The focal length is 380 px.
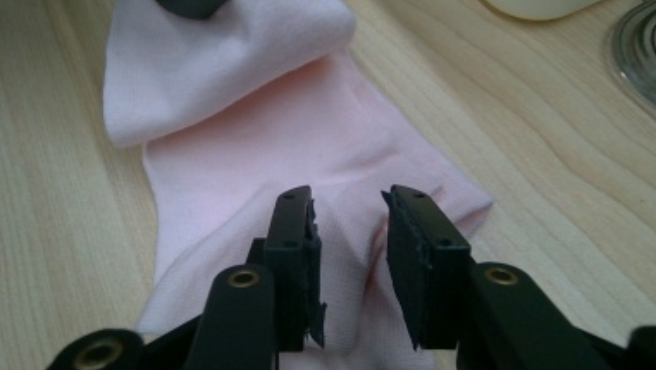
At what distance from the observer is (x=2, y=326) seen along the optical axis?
4.47 inches

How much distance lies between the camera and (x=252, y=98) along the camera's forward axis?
0.14m

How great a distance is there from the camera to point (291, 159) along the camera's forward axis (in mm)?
122

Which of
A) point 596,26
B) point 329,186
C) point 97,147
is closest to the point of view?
point 329,186

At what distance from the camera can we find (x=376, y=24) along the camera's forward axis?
0.539 feet

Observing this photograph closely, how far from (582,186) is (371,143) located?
7.7 cm

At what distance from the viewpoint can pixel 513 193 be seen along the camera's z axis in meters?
0.13

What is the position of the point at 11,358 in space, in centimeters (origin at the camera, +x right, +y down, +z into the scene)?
(-9.6, 5.3, 11.0)

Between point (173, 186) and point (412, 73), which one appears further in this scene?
point (412, 73)

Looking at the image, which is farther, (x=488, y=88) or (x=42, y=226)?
(x=488, y=88)

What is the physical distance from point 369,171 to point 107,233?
9.1 cm

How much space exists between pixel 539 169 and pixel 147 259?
0.456 feet

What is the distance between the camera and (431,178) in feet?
0.38

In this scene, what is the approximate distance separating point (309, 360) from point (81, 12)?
181 mm

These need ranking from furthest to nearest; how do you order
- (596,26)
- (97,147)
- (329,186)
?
(596,26) > (97,147) > (329,186)

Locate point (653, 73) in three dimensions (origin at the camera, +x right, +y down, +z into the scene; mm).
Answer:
(124, -43, 145)

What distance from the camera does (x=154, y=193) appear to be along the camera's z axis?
0.428 feet

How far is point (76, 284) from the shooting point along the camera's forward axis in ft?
0.39

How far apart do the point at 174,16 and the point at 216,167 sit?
0.05m

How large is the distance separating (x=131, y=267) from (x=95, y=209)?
27 millimetres

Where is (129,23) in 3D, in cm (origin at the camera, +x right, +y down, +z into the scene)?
(-5.8, -4.7, 10.8)

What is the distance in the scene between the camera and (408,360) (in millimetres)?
107

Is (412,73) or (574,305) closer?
(574,305)
